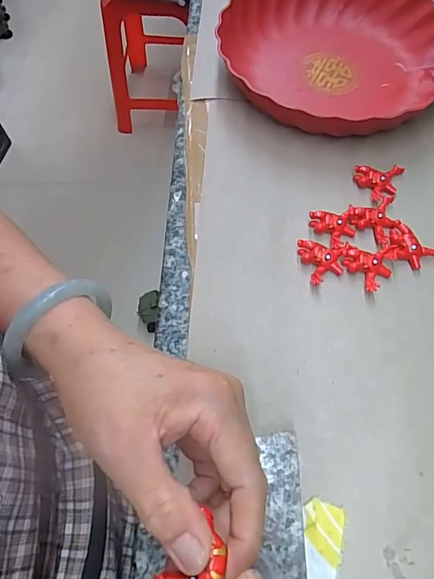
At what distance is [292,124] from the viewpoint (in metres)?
0.403

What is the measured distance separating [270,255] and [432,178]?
0.181 meters

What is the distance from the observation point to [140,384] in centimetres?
21.2

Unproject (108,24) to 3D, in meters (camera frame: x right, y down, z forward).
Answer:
(-0.314, -0.774, 1.229)

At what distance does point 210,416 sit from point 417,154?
0.345m

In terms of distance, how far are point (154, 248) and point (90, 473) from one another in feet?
5.631

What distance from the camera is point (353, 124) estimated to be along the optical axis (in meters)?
0.375

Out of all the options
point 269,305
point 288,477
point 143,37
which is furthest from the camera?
point 143,37

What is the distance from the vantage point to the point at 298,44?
0.487m

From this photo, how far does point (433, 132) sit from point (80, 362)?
1.303 ft

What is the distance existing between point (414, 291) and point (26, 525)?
11.89 inches

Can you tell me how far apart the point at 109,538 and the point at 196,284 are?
188 mm

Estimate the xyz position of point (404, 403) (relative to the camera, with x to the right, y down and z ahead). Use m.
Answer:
(0.131, 0.078, 0.306)

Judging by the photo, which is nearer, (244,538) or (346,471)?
(244,538)

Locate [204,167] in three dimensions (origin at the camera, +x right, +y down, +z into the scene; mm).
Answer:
(-11, -117, 410)

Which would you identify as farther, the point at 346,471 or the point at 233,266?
the point at 233,266

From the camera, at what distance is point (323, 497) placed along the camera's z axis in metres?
0.288

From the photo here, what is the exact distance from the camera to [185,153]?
0.425 metres

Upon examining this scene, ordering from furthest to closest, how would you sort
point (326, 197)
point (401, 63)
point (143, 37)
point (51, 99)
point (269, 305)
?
point (51, 99), point (143, 37), point (401, 63), point (326, 197), point (269, 305)

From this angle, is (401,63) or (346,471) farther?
(401,63)

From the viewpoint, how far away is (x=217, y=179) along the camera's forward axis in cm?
40.5

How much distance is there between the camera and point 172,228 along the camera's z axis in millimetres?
391

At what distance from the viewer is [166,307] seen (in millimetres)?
359
